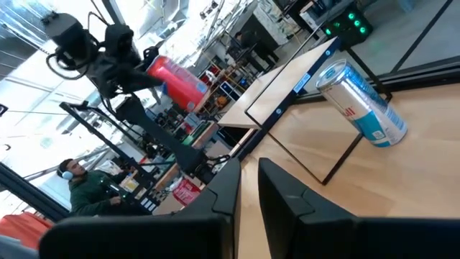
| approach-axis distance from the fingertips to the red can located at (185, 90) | 0.354 m. |
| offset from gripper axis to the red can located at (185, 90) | Left 0.095 m, down 0.033 m. |
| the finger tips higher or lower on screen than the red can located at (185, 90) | Lower. |
